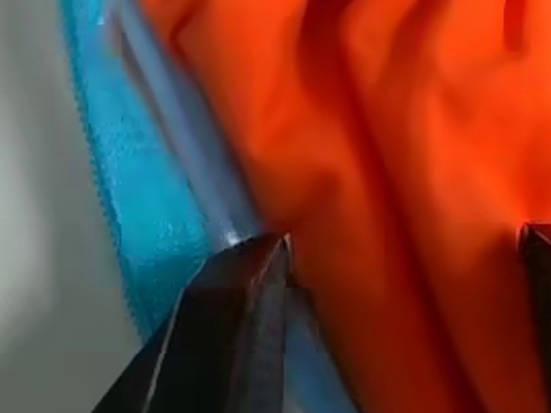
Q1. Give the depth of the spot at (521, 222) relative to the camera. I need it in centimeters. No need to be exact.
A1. 10 centimeters.

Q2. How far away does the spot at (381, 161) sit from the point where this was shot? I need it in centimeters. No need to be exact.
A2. 10 centimeters.

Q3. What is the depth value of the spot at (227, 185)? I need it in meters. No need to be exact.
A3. 0.10 meters.

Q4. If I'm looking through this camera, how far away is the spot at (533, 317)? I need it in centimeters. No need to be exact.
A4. 9 centimeters.

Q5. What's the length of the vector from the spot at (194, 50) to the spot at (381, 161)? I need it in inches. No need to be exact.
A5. 1 inch.

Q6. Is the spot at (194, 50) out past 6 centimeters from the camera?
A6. Yes.

